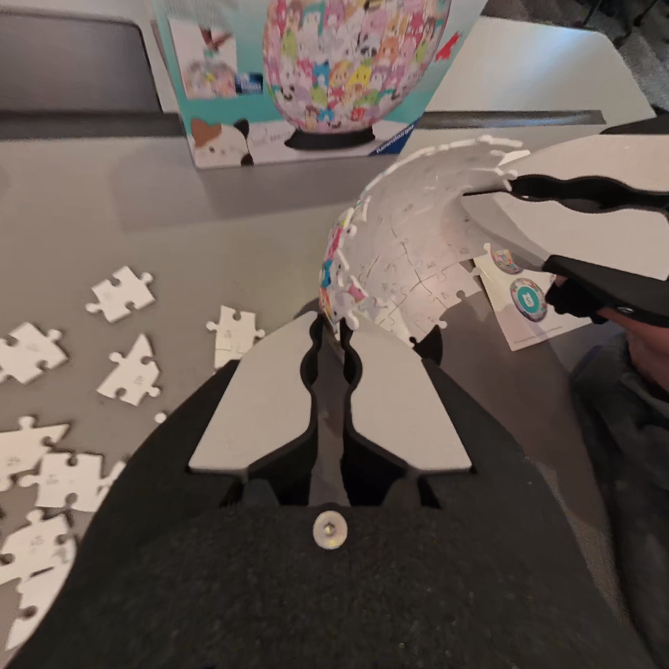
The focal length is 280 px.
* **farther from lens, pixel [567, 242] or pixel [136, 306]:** Pixel [136, 306].
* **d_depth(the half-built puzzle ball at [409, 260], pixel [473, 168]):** 4 centimetres.
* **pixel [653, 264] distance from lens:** 11 centimetres.
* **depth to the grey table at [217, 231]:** 21 centimetres.
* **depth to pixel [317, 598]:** 4 centimetres.
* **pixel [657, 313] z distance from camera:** 11 centimetres.
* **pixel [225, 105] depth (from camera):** 18 centimetres.
